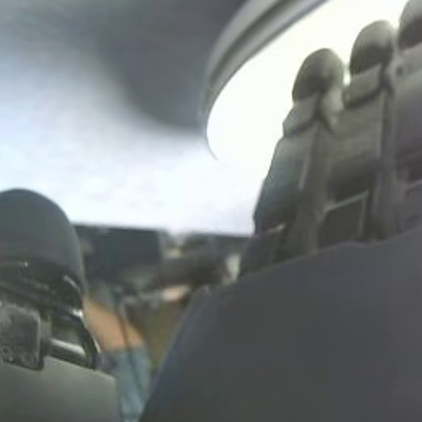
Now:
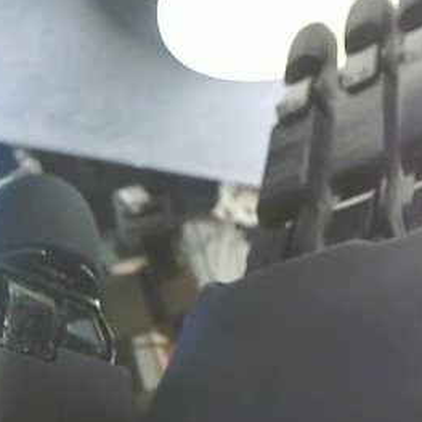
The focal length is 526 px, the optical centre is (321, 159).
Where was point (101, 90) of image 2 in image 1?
[139, 171]
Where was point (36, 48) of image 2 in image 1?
[70, 141]
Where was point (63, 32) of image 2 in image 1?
[98, 125]
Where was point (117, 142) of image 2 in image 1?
[156, 212]
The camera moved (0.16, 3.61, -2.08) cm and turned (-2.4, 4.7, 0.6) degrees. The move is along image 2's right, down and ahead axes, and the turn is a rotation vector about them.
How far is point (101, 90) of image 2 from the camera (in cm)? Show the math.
In image 1: (139, 171)
Lens distortion: small
With the camera's turn undone = (139, 171) rotated by (2.4, -4.7, -0.6) degrees = (89, 151)
Parallax in y = 151 - 90 = 61 px
Pixels from centre = 151 - 159 = -8 px
Depth = (focal length × move down - pixels from centre × move ahead) / parallax = (526 × 3.61 - (-8) × (-2.08)) / 61 = (1898.86 - 16.64) / 61 = 1882.22 / 61 = 30.9 cm
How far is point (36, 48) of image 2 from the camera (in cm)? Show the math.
In image 1: (70, 141)
Lens distortion: small
With the camera's turn undone = (70, 141) rotated by (2.4, -4.7, -0.6) degrees = (14, 121)
Parallax in y = 121 - 48 = 73 px
Pixels from centre = 121 - 159 = -38 px
Depth = (focal length × move down - pixels from centre × move ahead) / parallax = (526 × 3.61 - (-38) × (-2.08)) / 73 = (1898.86 - 79.04) / 73 = 1819.82 / 73 = 24.9 cm
